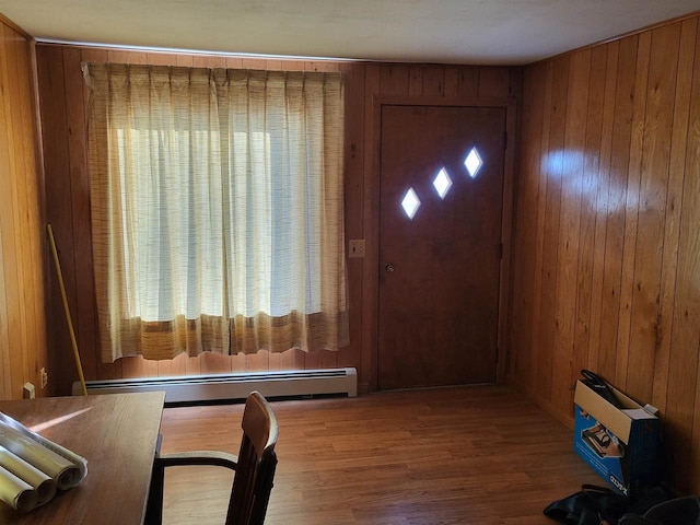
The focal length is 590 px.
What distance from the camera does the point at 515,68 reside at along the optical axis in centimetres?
415

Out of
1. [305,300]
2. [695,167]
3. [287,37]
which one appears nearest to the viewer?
[695,167]

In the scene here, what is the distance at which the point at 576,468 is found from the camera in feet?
10.5

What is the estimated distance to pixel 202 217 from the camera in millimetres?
3779

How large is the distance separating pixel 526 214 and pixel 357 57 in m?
1.59

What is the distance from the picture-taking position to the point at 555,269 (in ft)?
12.5

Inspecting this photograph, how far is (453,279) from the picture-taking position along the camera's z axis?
4.28 meters

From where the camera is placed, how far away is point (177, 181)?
3.71 meters

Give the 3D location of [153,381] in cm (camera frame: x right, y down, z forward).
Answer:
(-130, 79, 390)

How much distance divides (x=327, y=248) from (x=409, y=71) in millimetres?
1332

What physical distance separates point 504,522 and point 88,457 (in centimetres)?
188

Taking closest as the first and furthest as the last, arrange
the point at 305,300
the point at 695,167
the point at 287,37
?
the point at 695,167 < the point at 287,37 < the point at 305,300

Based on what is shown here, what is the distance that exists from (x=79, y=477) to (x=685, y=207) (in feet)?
8.75

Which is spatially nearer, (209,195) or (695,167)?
(695,167)

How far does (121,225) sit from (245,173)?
84 cm

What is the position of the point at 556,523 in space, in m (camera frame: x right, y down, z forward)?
(0.94, 1.19, 2.70)

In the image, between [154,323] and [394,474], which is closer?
[394,474]

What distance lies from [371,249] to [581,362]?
154 cm

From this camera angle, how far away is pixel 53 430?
187 cm

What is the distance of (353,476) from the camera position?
3.08m

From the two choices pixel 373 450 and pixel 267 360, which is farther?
pixel 267 360

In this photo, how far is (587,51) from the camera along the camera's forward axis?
134 inches

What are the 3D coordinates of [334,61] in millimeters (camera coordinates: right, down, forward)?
(-105, -1334, 3920)
